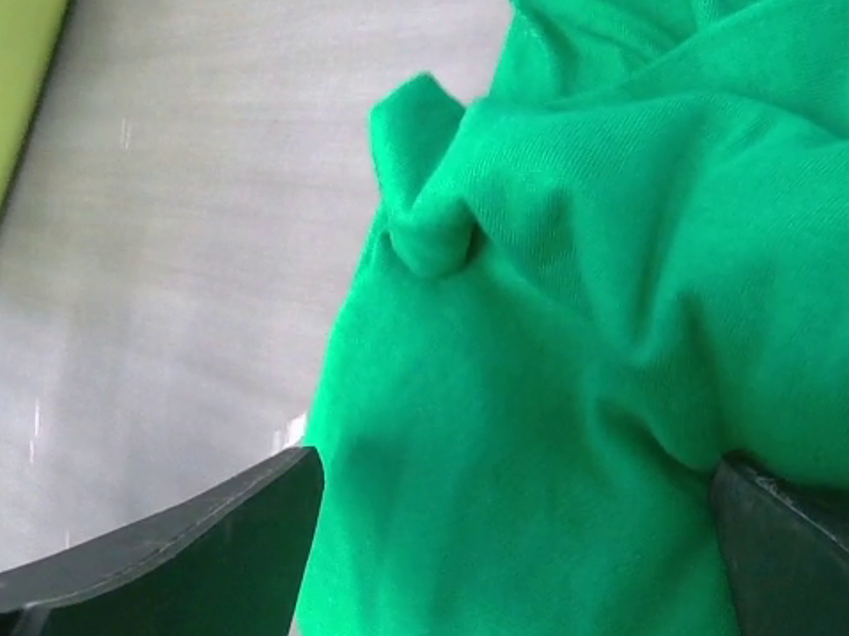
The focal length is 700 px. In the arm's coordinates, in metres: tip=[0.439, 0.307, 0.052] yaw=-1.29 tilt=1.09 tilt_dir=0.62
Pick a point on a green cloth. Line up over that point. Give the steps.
Green cloth: pixel (764, 211)
Going straight down, the gripper lands at: (512, 476)
Error right in the image: about 0.056 m
Error up in the image: about 0.045 m
Image right, in the arm's axes = (cos(yaw), sin(yaw)) = (cos(-1.29), sin(-1.29)) = (0.277, -0.961)
Image up, in the arm's axes = (-sin(yaw), cos(yaw)) = (0.961, 0.277)
Move = error right * image right + error up * image up = 0.056 * (0.277, -0.961) + 0.045 * (0.961, 0.277) = (0.059, -0.041) m
Target = tip + move = (0.439, 0.307) + (0.059, -0.041) = (0.498, 0.266) m
Distance to move = sqrt(0.059^2 + (-0.041)^2) = 0.072 m
Lined up to begin with (within 0.02 m)? 0.072 >= 0.02, so no
